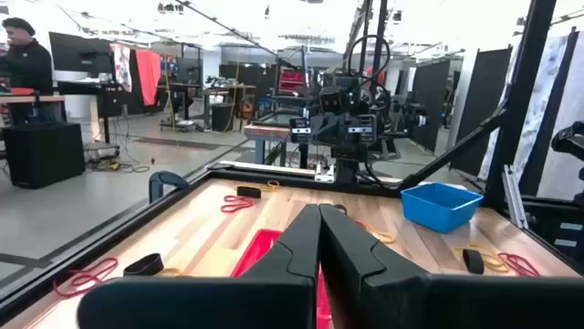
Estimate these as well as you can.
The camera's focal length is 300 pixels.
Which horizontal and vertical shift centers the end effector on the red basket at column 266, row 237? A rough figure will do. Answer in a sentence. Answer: Before approaching the red basket at column 266, row 237, the arm must first move 5 centimetres to the left and 18 centimetres down.
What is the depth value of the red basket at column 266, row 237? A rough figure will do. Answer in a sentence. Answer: In camera coordinates, the red basket at column 266, row 237 has a depth of 41 centimetres.
